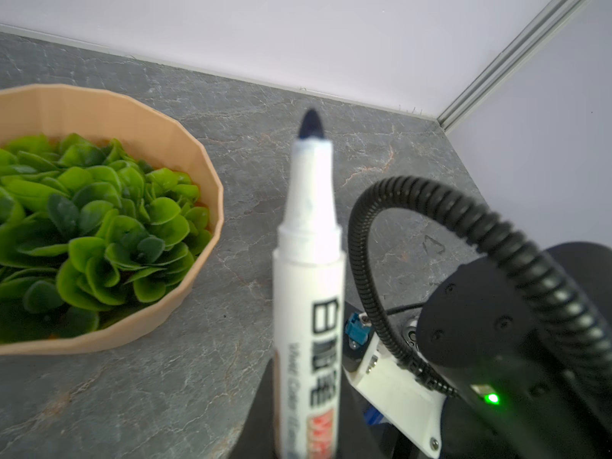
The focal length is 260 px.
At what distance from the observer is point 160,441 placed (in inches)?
7.29

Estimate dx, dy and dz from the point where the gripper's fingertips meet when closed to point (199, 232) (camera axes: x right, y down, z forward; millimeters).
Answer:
(-66, -48, 72)

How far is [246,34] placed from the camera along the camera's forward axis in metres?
0.380

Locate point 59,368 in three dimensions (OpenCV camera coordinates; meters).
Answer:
(-0.175, 0.092, 0.178)

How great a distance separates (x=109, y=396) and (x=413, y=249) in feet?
1.243

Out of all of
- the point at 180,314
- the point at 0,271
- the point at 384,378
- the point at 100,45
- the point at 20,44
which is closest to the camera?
the point at 0,271

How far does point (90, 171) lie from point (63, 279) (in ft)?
0.176

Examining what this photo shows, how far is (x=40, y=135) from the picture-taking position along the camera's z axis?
131 mm

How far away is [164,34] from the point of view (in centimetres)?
35.0

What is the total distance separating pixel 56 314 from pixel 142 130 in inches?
4.47

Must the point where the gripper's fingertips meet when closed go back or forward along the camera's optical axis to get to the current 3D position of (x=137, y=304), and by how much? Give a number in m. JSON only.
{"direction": "forward", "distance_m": 0.029}

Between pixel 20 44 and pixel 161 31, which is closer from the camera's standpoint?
pixel 20 44

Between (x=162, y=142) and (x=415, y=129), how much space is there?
543 millimetres

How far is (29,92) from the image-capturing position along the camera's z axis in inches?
5.33

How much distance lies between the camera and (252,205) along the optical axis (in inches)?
12.08

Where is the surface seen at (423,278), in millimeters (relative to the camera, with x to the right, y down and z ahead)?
(167, 65, 376)

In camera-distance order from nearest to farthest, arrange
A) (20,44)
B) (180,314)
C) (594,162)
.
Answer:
(180,314)
(20,44)
(594,162)

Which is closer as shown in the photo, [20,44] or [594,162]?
[20,44]

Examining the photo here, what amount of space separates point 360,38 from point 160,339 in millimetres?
502

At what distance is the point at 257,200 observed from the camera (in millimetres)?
314

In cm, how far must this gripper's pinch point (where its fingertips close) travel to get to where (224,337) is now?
16.0

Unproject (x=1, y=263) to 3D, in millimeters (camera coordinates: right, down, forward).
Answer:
(-118, 12, 96)

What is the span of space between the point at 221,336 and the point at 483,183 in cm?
66.5

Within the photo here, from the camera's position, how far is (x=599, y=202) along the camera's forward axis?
47.3 centimetres

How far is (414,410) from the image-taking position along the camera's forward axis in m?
0.161

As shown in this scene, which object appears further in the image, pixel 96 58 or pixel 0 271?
pixel 96 58

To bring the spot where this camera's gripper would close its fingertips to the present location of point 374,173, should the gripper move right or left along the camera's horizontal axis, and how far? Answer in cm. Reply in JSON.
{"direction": "right", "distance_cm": 11.8}
